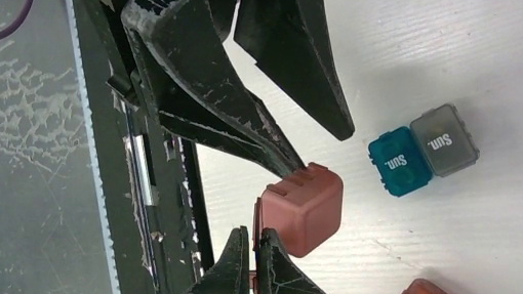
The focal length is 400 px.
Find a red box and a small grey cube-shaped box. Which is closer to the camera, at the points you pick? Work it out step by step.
Red box: at (302, 205), depth ≈ 15.5 cm
Small grey cube-shaped box: at (448, 148), depth ≈ 23.6 cm
Compare the depths: 15.5 < 23.6
Answer: red box
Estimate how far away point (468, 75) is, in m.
0.248
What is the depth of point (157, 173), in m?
0.383
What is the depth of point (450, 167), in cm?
23.7
